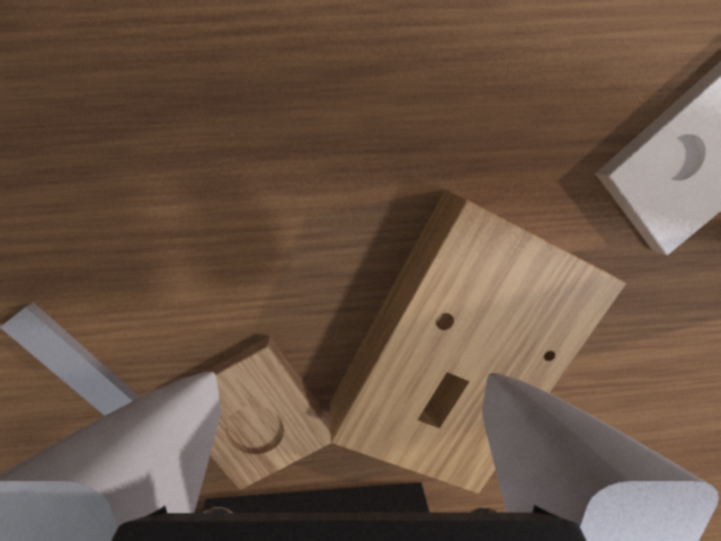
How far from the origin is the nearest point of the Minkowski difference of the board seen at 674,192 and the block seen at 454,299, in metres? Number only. 0.027
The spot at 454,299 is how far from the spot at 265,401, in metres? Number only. 0.101
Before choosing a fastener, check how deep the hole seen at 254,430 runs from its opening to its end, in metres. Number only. 0.004
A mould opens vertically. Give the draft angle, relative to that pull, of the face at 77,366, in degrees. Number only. 90
